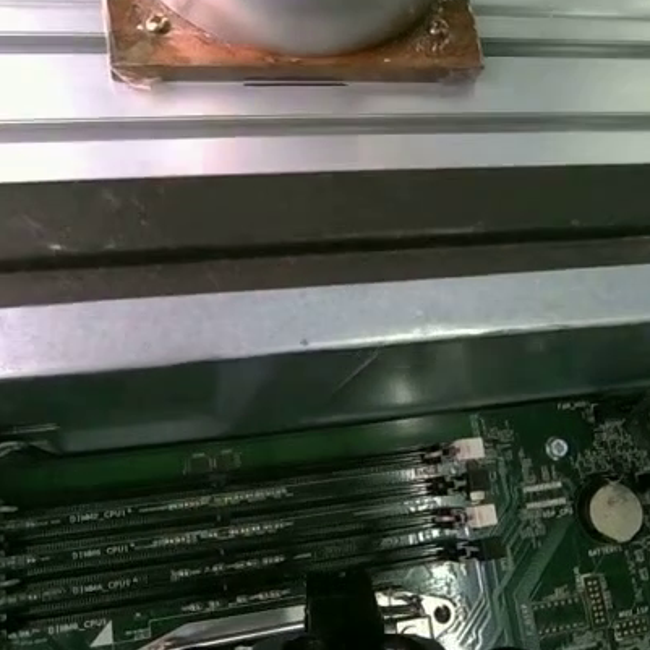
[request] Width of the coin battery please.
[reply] about 21 mm
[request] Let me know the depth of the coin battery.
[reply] about 216 mm
